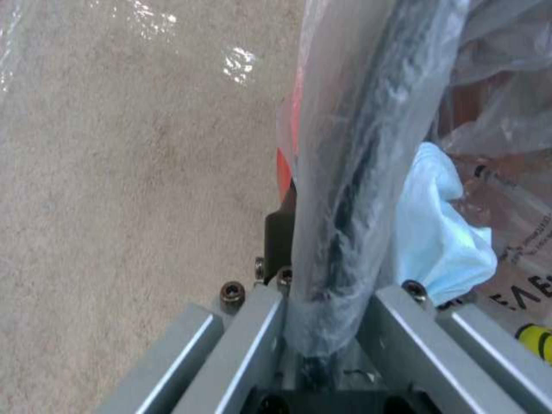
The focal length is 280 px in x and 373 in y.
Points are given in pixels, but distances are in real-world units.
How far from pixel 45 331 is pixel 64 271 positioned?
65 mm

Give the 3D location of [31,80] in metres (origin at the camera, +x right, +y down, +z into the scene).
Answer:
(-0.358, -0.139, 0.409)

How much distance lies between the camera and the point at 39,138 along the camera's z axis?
0.403 meters

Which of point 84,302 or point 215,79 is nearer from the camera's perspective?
point 84,302

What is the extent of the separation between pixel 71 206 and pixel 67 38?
7.73 inches

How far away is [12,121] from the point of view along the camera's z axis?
0.401 m

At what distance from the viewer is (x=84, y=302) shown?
0.396m

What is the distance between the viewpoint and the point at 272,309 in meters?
0.083

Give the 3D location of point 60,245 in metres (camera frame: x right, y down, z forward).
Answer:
(-0.305, 0.042, 0.394)

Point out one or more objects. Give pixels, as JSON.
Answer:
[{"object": "pale-blue face mask", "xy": [437, 229]}]

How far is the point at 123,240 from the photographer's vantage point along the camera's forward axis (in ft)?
1.370

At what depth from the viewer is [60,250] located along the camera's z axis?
39.3cm

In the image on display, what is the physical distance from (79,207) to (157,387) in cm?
42.9

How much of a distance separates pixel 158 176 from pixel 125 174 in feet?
0.156

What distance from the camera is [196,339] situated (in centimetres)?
7.4

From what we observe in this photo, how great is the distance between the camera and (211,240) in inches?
17.27
